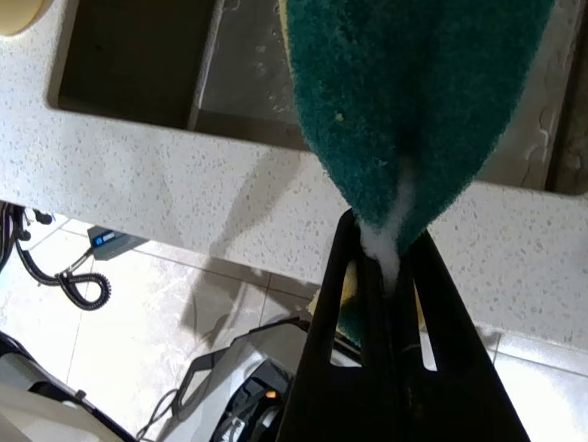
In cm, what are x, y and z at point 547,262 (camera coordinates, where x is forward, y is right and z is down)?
(32.3, 17.8, 2.9)

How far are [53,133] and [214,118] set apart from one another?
0.23 metres

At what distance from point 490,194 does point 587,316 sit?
0.11 m

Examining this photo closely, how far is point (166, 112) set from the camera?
66.8cm

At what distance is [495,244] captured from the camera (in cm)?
33.8

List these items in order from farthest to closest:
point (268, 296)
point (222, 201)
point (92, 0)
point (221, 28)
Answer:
point (268, 296) > point (221, 28) > point (92, 0) > point (222, 201)

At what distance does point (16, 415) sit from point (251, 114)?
441mm

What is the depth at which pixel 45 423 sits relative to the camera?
1.288ft

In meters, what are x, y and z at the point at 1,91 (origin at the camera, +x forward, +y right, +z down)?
(0.541, -0.306, -0.135)

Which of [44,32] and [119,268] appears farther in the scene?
[119,268]

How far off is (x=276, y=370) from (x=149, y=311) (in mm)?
626

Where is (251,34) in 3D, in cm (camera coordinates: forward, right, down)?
(67.7, -5.7, -25.3)

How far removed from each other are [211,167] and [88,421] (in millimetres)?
277

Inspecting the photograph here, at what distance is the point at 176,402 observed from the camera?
120.6 cm

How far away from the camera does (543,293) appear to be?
322 mm

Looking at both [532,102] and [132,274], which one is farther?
[132,274]

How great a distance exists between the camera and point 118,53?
0.58 metres

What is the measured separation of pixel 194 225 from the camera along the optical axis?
43.7 centimetres

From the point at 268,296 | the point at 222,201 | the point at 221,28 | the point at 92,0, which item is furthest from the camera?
the point at 268,296

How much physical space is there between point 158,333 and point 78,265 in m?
0.39

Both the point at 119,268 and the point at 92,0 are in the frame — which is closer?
the point at 92,0

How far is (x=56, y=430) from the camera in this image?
405mm

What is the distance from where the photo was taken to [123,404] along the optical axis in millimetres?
1561
